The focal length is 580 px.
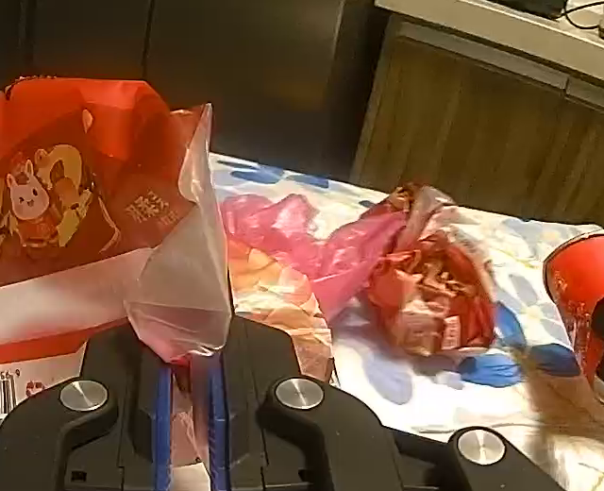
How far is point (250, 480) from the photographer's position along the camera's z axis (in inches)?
2.85

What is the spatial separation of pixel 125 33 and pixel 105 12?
6.6 centimetres

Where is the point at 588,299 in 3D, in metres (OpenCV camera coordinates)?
(0.146, 0.032, 0.271)

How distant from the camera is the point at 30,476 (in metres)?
0.062

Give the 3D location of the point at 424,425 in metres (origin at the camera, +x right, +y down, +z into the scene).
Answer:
(0.060, 0.086, 0.266)

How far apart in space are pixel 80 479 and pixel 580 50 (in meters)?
0.888

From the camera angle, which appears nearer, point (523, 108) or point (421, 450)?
point (421, 450)

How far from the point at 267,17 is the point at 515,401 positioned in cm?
72.0

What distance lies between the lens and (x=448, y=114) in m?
0.915

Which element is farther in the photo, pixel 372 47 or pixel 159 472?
pixel 372 47

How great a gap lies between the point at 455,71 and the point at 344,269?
72.2 cm

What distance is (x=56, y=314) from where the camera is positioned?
116mm

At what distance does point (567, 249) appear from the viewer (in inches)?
11.95

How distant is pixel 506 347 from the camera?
335 mm

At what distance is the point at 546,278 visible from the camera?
312 mm

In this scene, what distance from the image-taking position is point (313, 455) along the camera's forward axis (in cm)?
7.6

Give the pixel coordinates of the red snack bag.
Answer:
(42,241)

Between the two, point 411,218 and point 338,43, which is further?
point 338,43
